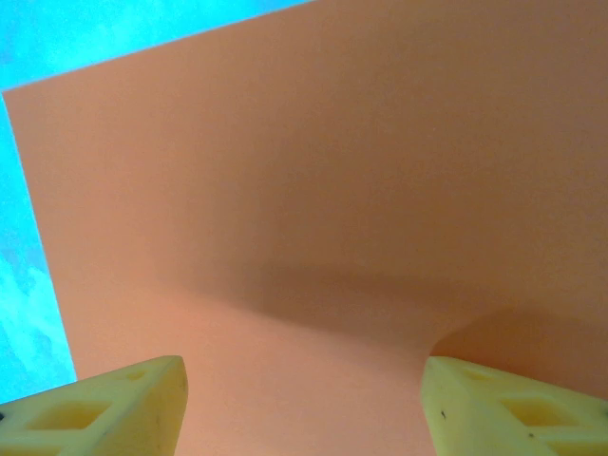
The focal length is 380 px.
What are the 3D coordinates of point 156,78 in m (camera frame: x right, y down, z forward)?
(-0.042, -0.044, 0.106)

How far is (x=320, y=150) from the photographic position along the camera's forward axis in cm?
9.5

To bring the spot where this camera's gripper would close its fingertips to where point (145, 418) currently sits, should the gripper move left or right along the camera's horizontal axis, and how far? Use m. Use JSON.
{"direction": "left", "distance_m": 0.031}

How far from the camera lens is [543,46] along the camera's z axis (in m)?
0.073

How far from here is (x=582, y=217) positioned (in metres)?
0.078

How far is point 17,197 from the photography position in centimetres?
13.5

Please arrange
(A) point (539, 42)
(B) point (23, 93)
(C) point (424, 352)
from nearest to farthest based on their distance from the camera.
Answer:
1. (A) point (539, 42)
2. (C) point (424, 352)
3. (B) point (23, 93)

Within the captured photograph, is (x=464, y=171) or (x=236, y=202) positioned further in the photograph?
(x=236, y=202)

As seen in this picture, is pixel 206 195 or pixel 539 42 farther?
pixel 206 195

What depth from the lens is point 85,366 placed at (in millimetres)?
146

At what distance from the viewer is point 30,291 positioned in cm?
14.7

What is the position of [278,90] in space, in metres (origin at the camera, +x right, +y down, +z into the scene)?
(-0.007, -0.036, 0.095)

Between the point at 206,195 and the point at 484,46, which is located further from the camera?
the point at 206,195

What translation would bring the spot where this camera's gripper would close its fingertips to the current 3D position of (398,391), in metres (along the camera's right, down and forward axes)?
(0.025, 0.008, 0.008)

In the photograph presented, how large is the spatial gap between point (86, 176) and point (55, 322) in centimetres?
6.2

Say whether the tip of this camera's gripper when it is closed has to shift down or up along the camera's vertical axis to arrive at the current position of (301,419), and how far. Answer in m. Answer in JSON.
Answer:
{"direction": "down", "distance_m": 0.024}

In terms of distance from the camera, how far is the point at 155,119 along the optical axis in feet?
0.371

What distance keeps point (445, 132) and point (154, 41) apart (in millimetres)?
79

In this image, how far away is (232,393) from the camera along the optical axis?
0.414 feet

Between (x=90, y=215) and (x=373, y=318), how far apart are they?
105 mm

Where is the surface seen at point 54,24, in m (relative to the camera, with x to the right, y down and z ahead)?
(-0.074, -0.062, 0.110)

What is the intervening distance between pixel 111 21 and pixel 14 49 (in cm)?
4.2

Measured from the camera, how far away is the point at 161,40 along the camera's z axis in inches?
3.85

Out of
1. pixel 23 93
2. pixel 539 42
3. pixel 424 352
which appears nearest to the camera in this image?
pixel 539 42

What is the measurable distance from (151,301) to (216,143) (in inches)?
2.47

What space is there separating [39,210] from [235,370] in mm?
94

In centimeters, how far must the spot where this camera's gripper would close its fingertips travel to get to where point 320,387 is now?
2.2
